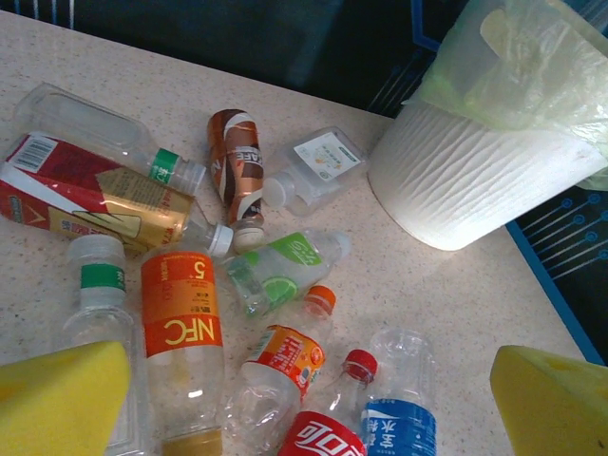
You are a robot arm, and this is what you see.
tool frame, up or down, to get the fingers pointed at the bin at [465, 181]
For pointing at the bin at [465, 181], the required vertical shift in the gripper frame is down.

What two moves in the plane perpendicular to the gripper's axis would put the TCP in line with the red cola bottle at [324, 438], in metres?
To line the gripper up with the red cola bottle at [324, 438] in its own frame, it should move 0.01 metres to the right and 0.19 metres down.

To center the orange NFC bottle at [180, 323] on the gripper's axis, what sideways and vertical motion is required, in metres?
You'd move 0.09 metres to the left and 0.11 metres down.

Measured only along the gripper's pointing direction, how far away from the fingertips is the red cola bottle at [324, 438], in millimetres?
Around 101 millimetres to go.

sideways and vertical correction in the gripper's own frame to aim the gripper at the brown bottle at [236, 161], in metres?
In the gripper frame, pointing the fingers straight at the brown bottle at [236, 161] calls for a shift of 0.08 metres to the left and 0.04 metres down.

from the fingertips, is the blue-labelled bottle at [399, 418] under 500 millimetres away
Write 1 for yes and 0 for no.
1

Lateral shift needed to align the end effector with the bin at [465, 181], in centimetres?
19 centimetres to the right.

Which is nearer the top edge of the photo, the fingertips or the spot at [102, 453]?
The fingertips are closer to the top edge than the spot at [102, 453].

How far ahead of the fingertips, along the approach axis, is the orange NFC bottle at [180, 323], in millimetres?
Something like 137 millimetres.

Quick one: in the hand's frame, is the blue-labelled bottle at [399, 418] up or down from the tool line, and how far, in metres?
It's 0.21 metres down in the gripper's frame.

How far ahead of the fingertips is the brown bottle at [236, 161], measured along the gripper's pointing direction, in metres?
Roughly 0.31 metres ahead of the tips.

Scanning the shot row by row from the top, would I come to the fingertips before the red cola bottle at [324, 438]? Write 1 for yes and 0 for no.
1.

